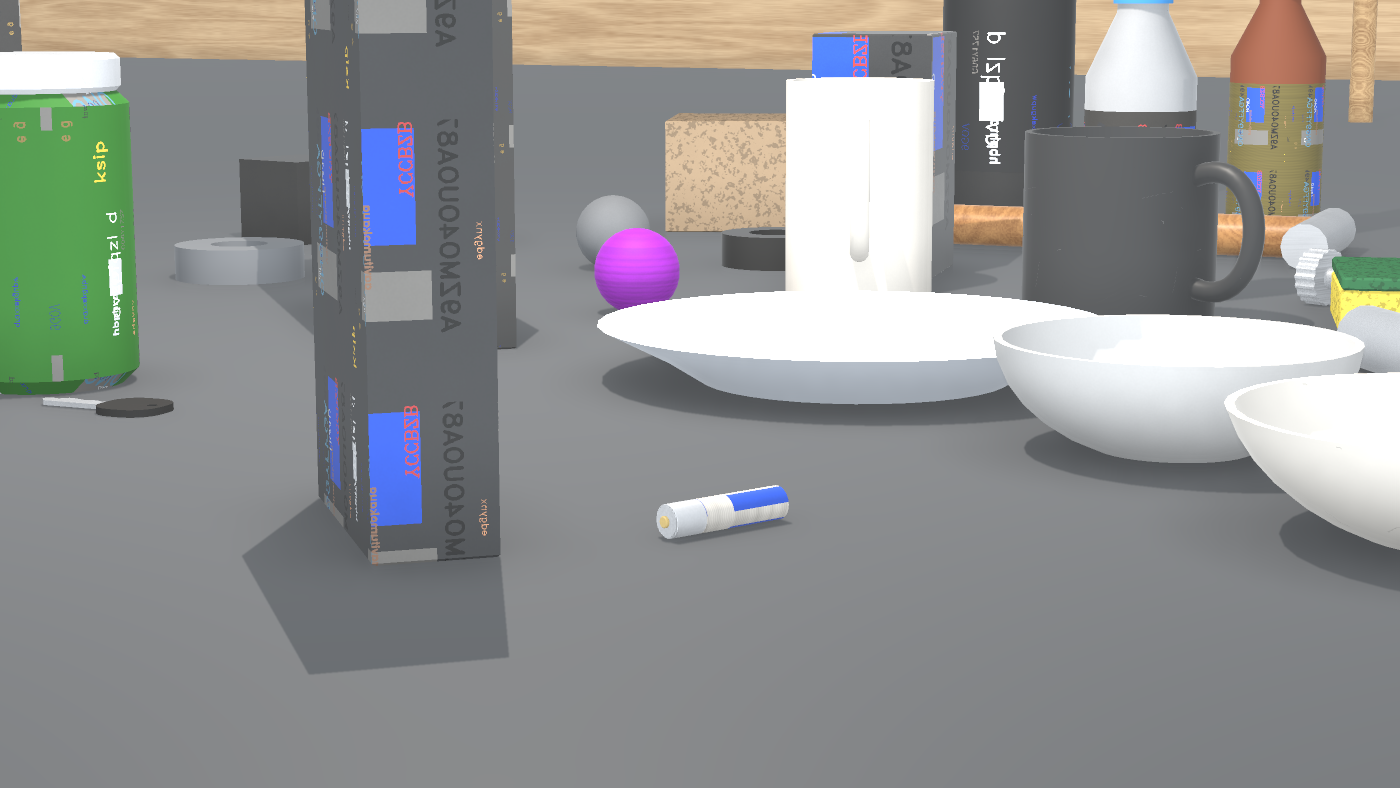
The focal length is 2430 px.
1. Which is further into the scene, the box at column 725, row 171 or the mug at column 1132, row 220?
The box
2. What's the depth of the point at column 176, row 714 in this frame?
About 549 mm
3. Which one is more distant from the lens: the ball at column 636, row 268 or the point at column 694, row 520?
The ball at column 636, row 268
